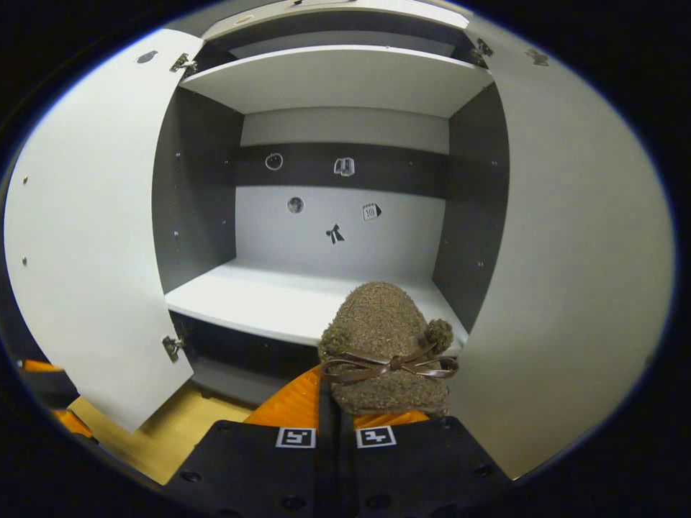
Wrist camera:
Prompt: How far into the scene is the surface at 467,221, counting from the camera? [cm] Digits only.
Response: 34.5

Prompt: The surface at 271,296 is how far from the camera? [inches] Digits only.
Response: 14.8

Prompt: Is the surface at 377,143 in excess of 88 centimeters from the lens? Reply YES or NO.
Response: NO

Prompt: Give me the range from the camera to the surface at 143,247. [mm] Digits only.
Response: 243

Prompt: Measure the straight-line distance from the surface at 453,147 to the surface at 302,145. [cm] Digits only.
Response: 33.6

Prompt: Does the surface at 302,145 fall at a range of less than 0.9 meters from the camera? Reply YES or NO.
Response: YES

